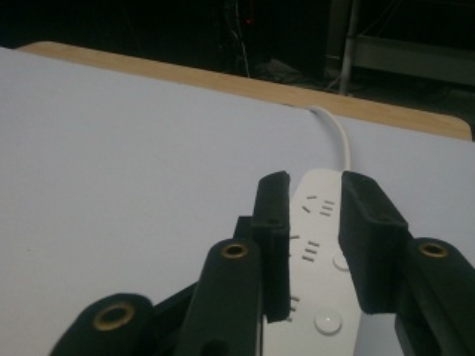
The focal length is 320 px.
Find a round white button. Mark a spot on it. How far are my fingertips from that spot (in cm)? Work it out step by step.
Where the fingertips would meet: pixel (305, 196), depth ≈ 11.2 cm
Round white button: pixel (327, 321), depth ≈ 17.1 cm
Forward = object depth − fingertip depth = 17.1 − 11.2 = 5.9 cm
Right of the fingertips ≈ 1.6 cm
Down from the fingertips ≈ 7.0 cm
Straight-line distance = √(forward² + right² + down²) = √(5.9² + 1.6² + 7.0²) = 9.3 cm
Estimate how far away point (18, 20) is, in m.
1.010
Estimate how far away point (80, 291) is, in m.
0.214
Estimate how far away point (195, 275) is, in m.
0.227
